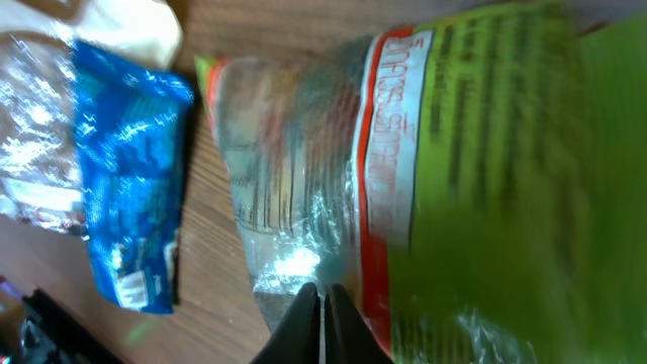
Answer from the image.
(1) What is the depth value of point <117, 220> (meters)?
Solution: 0.181 m
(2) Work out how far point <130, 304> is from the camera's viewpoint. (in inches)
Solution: 8.9 in
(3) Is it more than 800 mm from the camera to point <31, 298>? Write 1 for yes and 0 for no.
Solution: 0
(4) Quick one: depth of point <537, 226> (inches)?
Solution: 3.0 in
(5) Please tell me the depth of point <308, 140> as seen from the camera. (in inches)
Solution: 3.9 in
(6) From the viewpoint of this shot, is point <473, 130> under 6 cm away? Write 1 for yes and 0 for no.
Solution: 0
